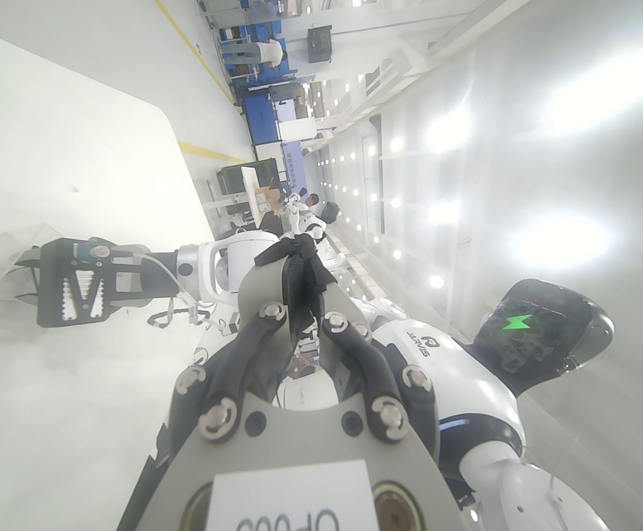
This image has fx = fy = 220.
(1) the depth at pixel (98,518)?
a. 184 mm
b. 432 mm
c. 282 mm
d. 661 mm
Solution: c
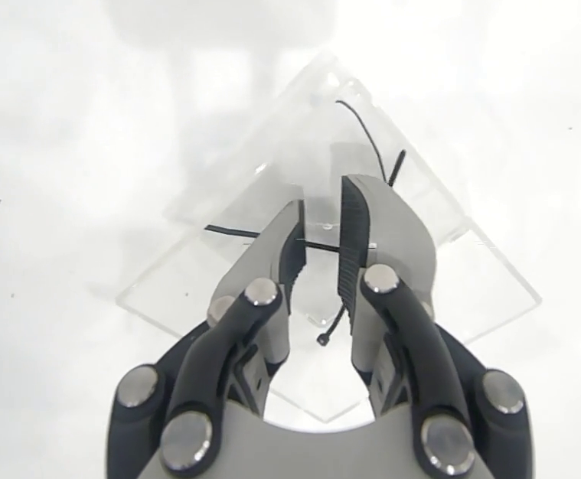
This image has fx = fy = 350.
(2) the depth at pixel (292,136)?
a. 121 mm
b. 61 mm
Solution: a
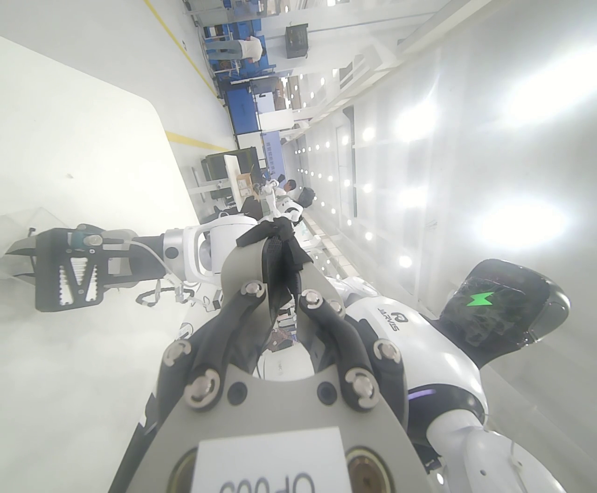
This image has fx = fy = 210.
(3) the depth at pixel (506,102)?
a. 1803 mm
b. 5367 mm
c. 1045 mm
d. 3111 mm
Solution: d
